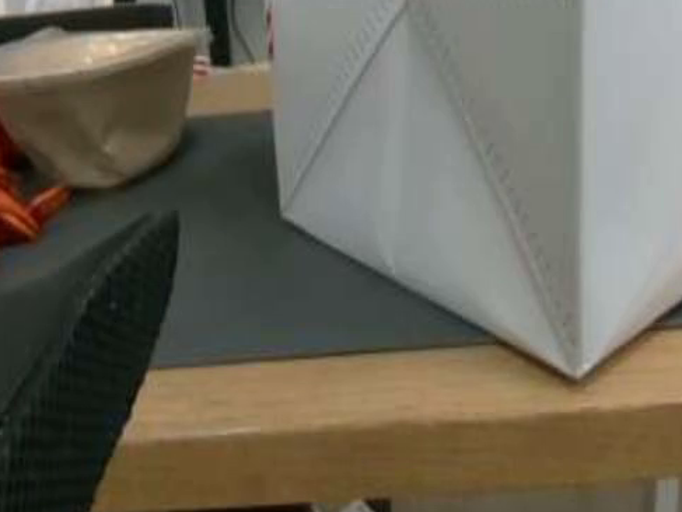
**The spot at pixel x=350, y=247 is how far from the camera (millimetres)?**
Close to 305 mm.

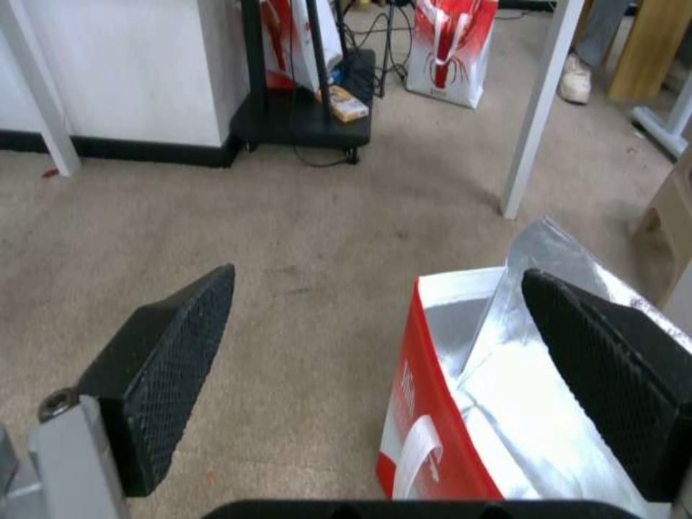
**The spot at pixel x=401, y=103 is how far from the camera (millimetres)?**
Close to 1355 mm.

